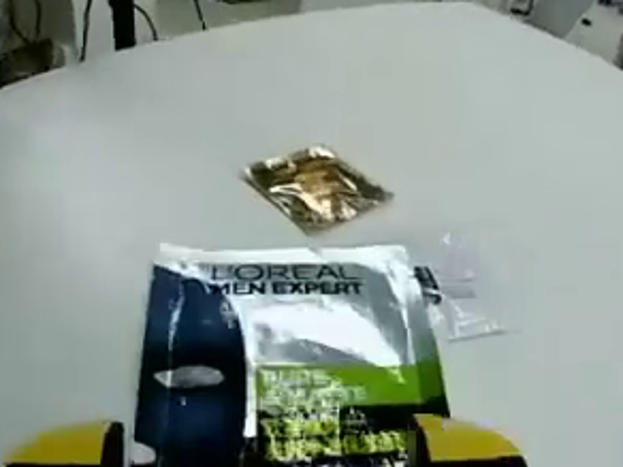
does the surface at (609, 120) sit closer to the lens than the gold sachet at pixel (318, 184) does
No.
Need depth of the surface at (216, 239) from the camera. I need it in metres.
It's roughly 0.216 metres from the lens.
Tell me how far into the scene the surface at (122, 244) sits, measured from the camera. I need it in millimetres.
The depth is 206 millimetres.
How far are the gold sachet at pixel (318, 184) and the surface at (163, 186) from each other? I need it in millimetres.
Approximately 89 millimetres.
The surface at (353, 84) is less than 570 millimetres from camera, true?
Yes.
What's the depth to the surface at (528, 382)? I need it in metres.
0.173 metres.
